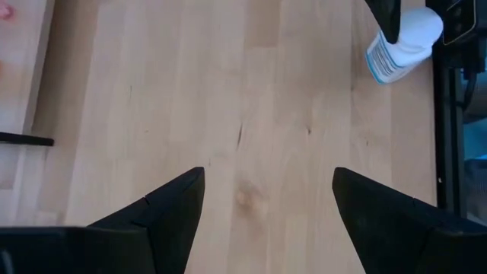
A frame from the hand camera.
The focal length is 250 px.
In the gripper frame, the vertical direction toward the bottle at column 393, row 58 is up.
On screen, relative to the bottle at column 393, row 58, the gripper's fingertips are lower.
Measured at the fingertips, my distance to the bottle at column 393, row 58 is 0.227m.
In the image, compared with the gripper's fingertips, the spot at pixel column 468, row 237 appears lower.
